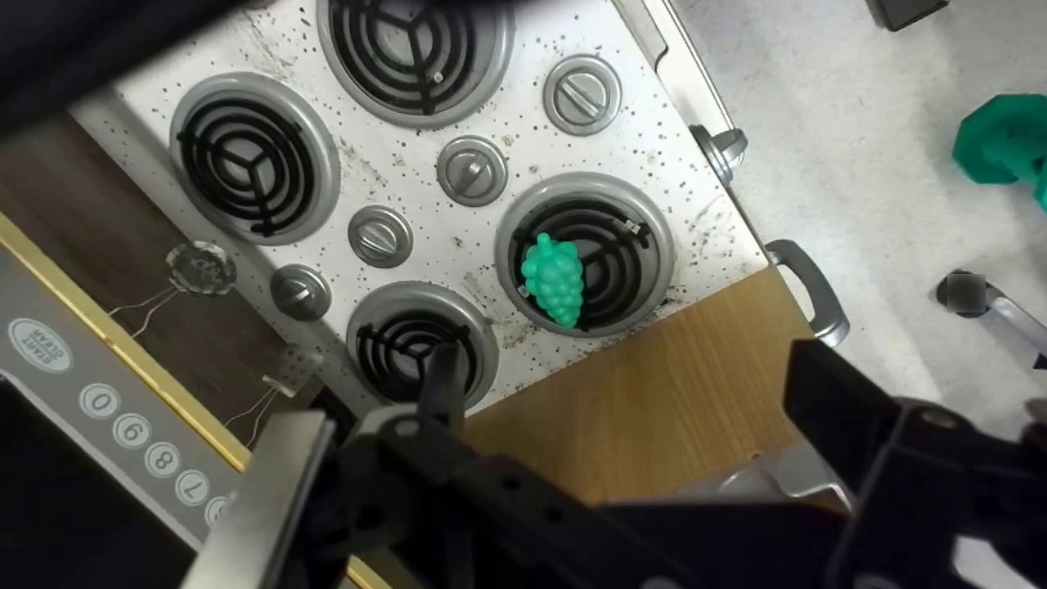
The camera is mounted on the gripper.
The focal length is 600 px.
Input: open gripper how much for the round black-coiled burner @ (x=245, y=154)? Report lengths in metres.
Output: About 0.108 metres across.
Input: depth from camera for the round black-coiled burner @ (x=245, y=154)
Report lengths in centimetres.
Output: The depth is 46.6 centimetres.
